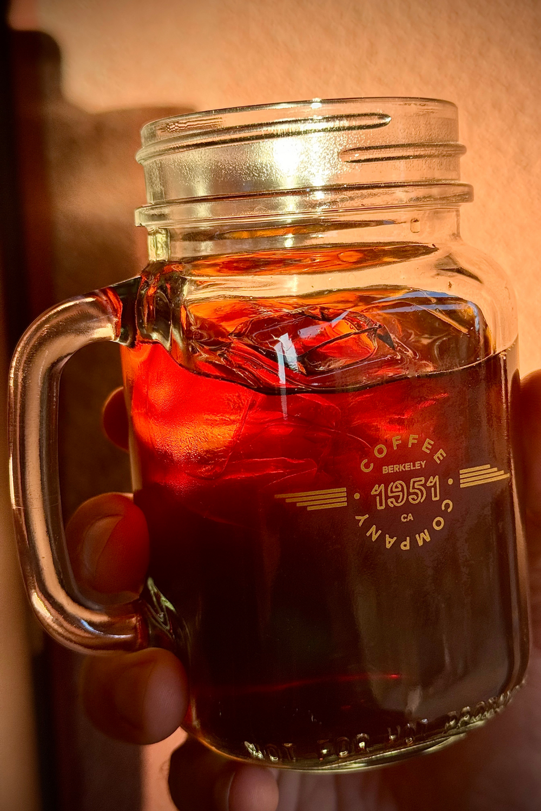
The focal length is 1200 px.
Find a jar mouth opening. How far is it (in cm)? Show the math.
Position in the image: (302, 148)
Edges: (139, 160), (457, 136)
Span in the image = √((457 - 139)² + (160 - 136)²) = 319 px
Real span ≈ 6.4 cm
Distance = focal length · real span / span in the image = 1200 · 6.4 / 319 = 24.1 cm
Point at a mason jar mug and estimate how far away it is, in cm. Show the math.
Position in the image: (302, 439)
Edges: (278, 108), (327, 770)
Span in the image = √((327 - 278)² + (770 - 108)²) = 664 px
Real span ≈ 13.0 cm
Distance = focal length · real span / span in the image = 1200 · 13.0 / 664 = 23.5 cm
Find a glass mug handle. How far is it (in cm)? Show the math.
Position in the image: (45, 473)
Edges: (54, 308), (67, 645)
Span in the image = √((67 - 54)² + (645 - 308)²) = 337 px
Real span ≈ 6.9 cm
Distance = focal length · real span / span in the image = 1200 · 6.9 / 337 = 24.6 cm
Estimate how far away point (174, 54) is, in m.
0.306
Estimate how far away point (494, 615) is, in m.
0.243
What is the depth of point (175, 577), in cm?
24.5
